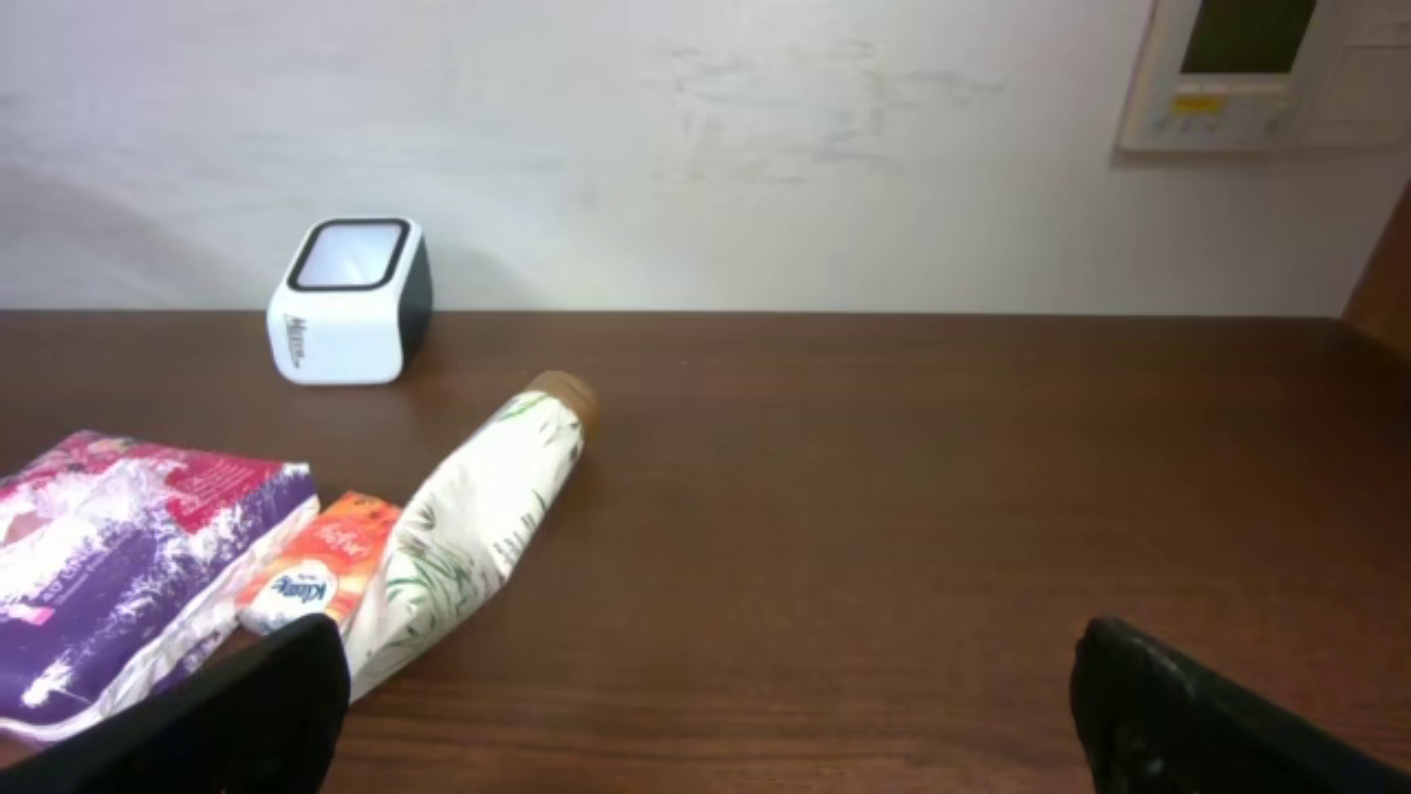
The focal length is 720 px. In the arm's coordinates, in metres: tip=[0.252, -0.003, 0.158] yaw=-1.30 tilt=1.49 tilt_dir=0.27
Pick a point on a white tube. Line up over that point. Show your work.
White tube: pixel (481, 499)
Going straight down, the gripper lands: below the picture
Gap right in the picture ~ -0.103 m
Gap up in the picture ~ 0.203 m
Picture right, in the arm's axes = (cos(yaw), sin(yaw)) = (cos(-1.30), sin(-1.30)) = (0.267, -0.964)
Picture up, in the arm's axes = (-sin(yaw), cos(yaw)) = (0.964, 0.267)
Move = gap right * picture right + gap up * picture up = -0.103 * (0.267, -0.964) + 0.203 * (0.964, 0.267) = (0.168, 0.153) m
Target = tip + move = (0.252, -0.003) + (0.168, 0.153) = (0.420, 0.150) m
Length of the move = sqrt(0.168**2 + 0.153**2) = 0.227 m
Lined up before the move (within 0.02 m)? 0.227 >= 0.02, so no
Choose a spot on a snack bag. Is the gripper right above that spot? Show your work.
Snack bag: pixel (311, 583)
Going straight down, the gripper lands: below the picture
Gap right in the picture ~ -0.166 m
Gap up in the picture ~ 0.159 m
Picture right, in the arm's axes = (cos(yaw), sin(yaw)) = (cos(-1.30), sin(-1.30)) = (0.267, -0.964)
Picture up, in the arm's axes = (-sin(yaw), cos(yaw)) = (0.964, 0.267)
Move = gap right * picture right + gap up * picture up = -0.166 * (0.267, -0.964) + 0.159 * (0.964, 0.267) = (0.109, 0.202) m
Target = tip + move = (0.252, -0.003) + (0.109, 0.202) = (0.361, 0.199) m
Length of the move = sqrt(0.109**2 + 0.202**2) = 0.230 m
Lined up (within 0.02 m)? 0.230 >= 0.02, so no
